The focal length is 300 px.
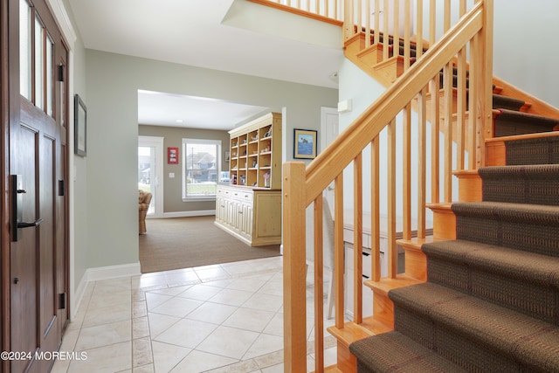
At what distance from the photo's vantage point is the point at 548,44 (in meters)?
2.54

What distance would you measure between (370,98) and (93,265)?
10.5 feet

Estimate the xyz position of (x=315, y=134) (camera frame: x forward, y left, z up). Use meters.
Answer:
(4.38, -0.52, 0.75)

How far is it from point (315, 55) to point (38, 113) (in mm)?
2570

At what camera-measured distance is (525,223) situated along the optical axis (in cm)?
128

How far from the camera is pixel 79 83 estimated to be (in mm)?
2701

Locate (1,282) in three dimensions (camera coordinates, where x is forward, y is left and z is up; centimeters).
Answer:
(106, 96, -33)

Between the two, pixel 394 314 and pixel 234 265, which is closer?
pixel 394 314

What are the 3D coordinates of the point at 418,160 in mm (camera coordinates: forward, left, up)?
(1541, -704, 132)

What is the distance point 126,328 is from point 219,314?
661mm

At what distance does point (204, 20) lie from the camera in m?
2.53

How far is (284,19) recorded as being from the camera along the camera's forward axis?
9.37ft

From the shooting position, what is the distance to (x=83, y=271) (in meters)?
2.89

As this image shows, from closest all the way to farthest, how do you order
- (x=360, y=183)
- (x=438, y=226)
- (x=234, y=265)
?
(x=360, y=183)
(x=438, y=226)
(x=234, y=265)

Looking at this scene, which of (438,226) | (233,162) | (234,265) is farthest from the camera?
(233,162)

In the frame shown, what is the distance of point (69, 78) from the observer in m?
2.24

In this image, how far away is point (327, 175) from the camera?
4.03 ft

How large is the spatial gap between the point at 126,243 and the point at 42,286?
1758mm

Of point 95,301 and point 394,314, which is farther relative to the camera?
point 95,301

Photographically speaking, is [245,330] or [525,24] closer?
[245,330]

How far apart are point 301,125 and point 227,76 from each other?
120 cm

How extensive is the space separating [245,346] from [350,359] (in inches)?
34.7

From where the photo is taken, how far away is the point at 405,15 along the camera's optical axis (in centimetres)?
246
